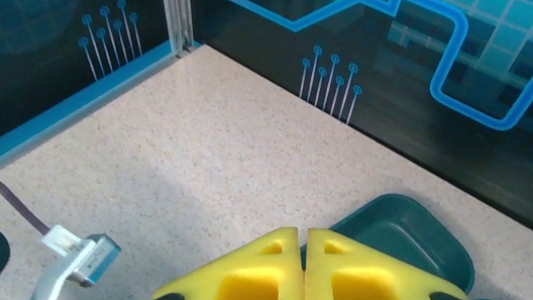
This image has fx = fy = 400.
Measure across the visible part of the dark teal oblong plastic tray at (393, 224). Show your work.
Actual size ≈ 15.8 cm
Opposite edges: (360, 208), (472, 261)
Apparent size = √((472 − 360)² + (261 − 208)²) = 124 px
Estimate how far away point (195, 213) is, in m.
0.592
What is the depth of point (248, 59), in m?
0.828
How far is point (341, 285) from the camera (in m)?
0.071
